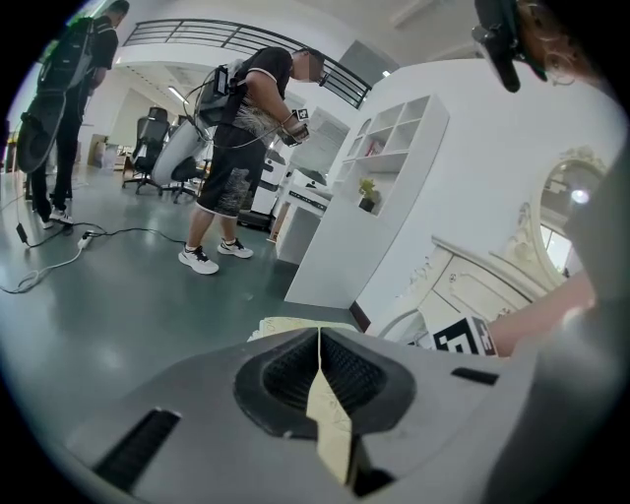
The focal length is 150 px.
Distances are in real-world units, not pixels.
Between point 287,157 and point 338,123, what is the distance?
4.261 ft

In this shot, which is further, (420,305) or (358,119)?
(358,119)

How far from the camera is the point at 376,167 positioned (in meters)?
1.31

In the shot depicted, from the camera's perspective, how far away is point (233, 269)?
1.03m

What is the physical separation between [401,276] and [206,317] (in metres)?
1.17

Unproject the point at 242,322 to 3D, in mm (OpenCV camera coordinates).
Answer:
(-386, 365, 684)

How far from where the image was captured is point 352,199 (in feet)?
4.97

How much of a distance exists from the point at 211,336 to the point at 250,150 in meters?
0.94

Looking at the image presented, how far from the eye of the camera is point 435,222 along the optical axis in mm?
787

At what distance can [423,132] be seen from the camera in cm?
73.0

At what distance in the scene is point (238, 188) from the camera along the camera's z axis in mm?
723

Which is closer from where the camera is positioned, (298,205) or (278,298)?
(298,205)

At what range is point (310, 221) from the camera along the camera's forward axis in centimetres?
141.8

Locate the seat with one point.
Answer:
(285,328)

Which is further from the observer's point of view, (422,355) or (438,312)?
(438,312)

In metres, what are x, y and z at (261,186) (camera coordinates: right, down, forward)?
(-0.732, -0.871, 1.801)

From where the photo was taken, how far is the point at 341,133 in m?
2.77

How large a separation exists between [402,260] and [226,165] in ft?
4.00
